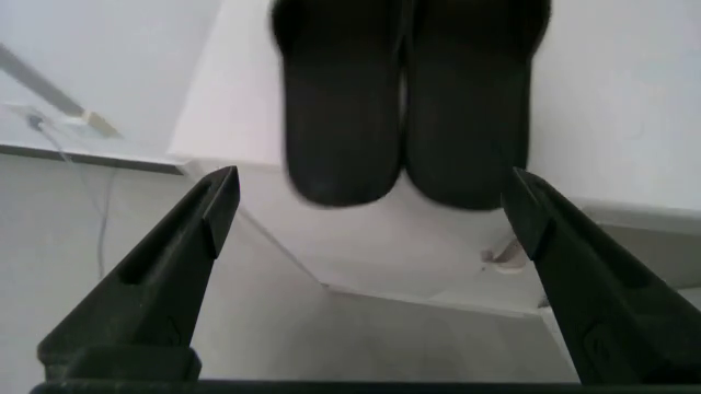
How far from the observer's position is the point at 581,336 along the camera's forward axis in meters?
0.09

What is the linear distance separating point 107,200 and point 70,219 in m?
0.13

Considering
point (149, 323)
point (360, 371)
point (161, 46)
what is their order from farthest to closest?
point (360, 371) > point (161, 46) > point (149, 323)

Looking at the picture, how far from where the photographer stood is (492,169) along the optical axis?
0.19 m

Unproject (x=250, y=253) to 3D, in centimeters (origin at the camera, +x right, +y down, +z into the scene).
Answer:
(-28.1, 17.1, 103.5)

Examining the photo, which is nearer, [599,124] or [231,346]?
[599,124]

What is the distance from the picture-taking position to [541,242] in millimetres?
104

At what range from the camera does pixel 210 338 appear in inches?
39.15

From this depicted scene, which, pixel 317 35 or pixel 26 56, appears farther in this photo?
pixel 26 56

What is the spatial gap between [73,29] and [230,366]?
85.4 cm

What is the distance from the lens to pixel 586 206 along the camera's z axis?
0.19 meters

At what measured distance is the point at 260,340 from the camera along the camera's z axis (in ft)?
3.22

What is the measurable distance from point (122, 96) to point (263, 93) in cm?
66.9

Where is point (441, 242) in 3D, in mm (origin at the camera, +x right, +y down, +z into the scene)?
(83, 42, 310)

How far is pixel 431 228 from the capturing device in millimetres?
270

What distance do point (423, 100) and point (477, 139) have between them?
0.123 feet

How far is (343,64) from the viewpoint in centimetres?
21.5

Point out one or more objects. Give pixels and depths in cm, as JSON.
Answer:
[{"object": "black slippers", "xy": [400, 89], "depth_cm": 20.9}, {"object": "cabinet", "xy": [646, 120], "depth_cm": 20.4}]
